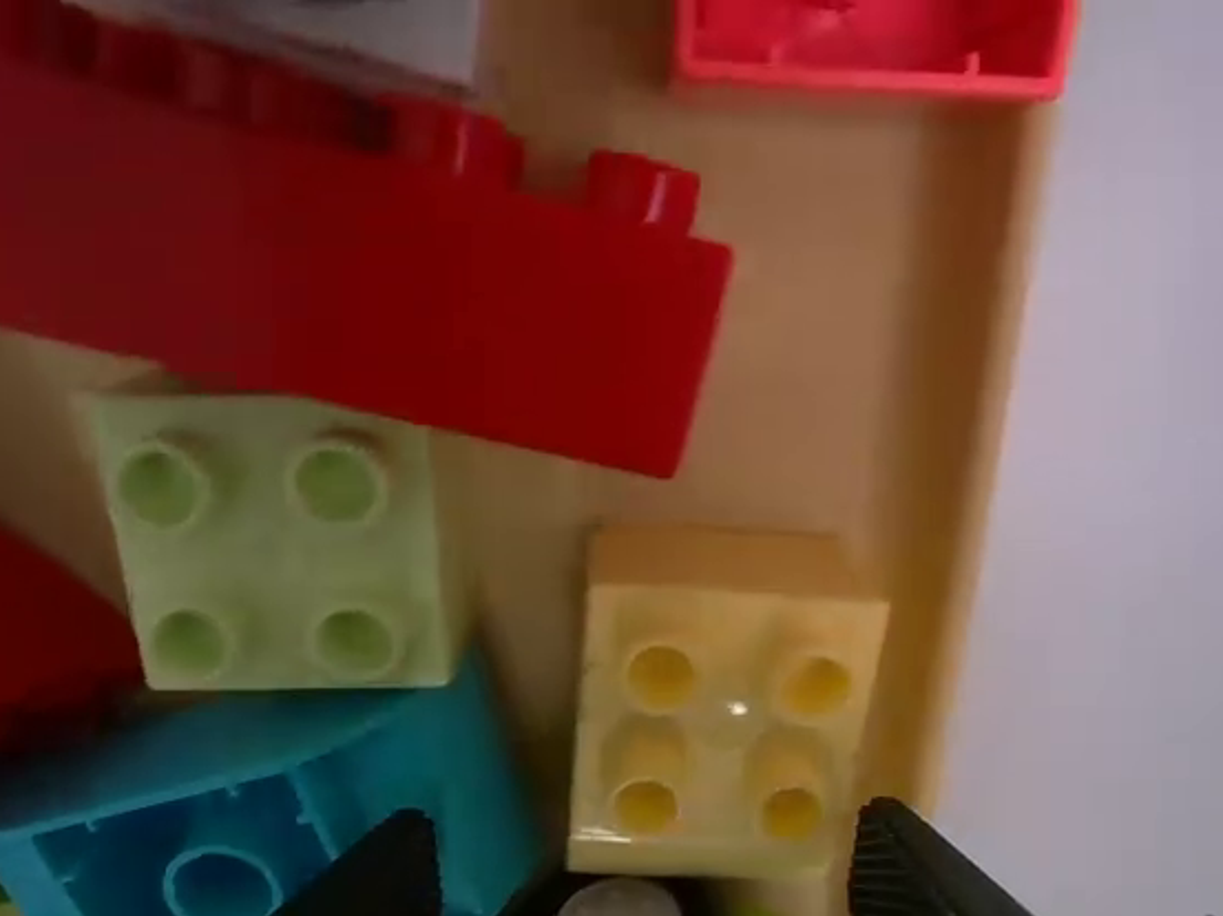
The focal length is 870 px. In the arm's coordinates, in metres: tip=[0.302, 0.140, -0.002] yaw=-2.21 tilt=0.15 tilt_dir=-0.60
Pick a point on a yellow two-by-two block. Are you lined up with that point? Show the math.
Yellow two-by-two block: at (728, 704)
Spot straight below the gripper: (649, 830)
Offset right in the picture ≈ 0.009 m
Offset up in the picture ≈ 0.015 m
Picture right, in the arm's axes = (cos(yaw), sin(yaw)) = (cos(-2.21), sin(-2.21)) = (-0.597, -0.803)
Picture up, in the arm's axes = (-sin(yaw), cos(yaw)) = (0.803, -0.597)
Move = offset right * picture right + offset up * picture up = 0.009 * (-0.597, -0.803) + 0.015 * (0.803, -0.597) = (0.007, -0.016) m
New position = tip + move = (0.302, 0.140) + (0.007, -0.016) = (0.309, 0.124) m
Length of the move = sqrt(0.007^2 + (-0.016)^2) = 0.017 m
Lined up (within 0.02 m)? 0.017 < 0.02, so yes
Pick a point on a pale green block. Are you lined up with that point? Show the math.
Pale green block: at (273, 536)
Spot straight below the gripper: (649, 830)
Offset right in the picture ≈ -0.037 m
Offset up in the picture ≈ 0.036 m
Picture right, in the arm's axes = (cos(yaw), sin(yaw)) = (cos(-2.21), sin(-2.21)) = (-0.597, -0.803)
Picture up, in the arm's axes = (-sin(yaw), cos(yaw)) = (0.803, -0.597)
Move = offset right * picture right + offset up * picture up = -0.037 * (-0.597, -0.803) + 0.036 * (0.803, -0.597) = (0.051, 0.008) m
New position = tip + move = (0.302, 0.140) + (0.051, 0.008) = (0.353, 0.148) m
Length of the move = sqrt(0.051^2 + 0.008^2) = 0.052 m
Lined up (within 0.02 m)? 0.052 >= 0.02, so no
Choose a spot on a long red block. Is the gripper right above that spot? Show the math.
Long red block: at (361, 246)
Spot straight below the gripper: (649, 830)
Offset right in the picture ≈ -0.022 m
Offset up in the picture ≈ 0.062 m
Picture right, in the arm's axes = (cos(yaw), sin(yaw)) = (cos(-2.21), sin(-2.21)) = (-0.597, -0.803)
Picture up, in the arm's axes = (-sin(yaw), cos(yaw)) = (0.803, -0.597)
Move = offset right * picture right + offset up * picture up = -0.022 * (-0.597, -0.803) + 0.062 * (0.803, -0.597) = (0.063, -0.019) m
New position = tip + move = (0.302, 0.140) + (0.063, -0.019) = (0.365, 0.121) m
Length of the move = sqrt(0.063^2 + (-0.019)^2) = 0.066 m
Lined up (within 0.02 m)? 0.066 >= 0.02, so no
